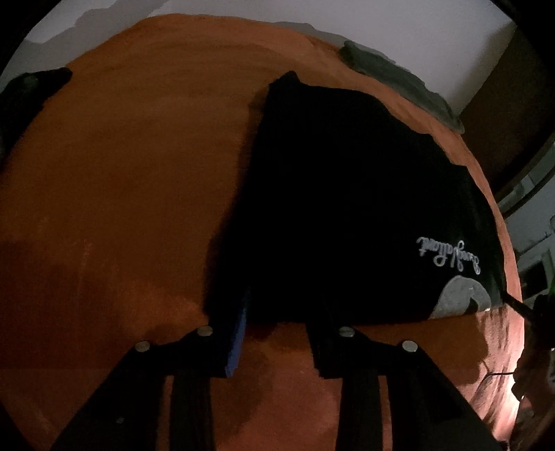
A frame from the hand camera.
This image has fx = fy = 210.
Operator: Work out how far the orange blanket at pixel (120, 173) is from the camera's viewpoint.
Robot: 11.4 cm
Operator: What's the length of the vector from the orange blanket at pixel (120, 173) to pixel (214, 259)?
Robot: 9.1 cm
Operator: What depth does the camera see pixel (214, 259) at?
Robot: 11.5 cm
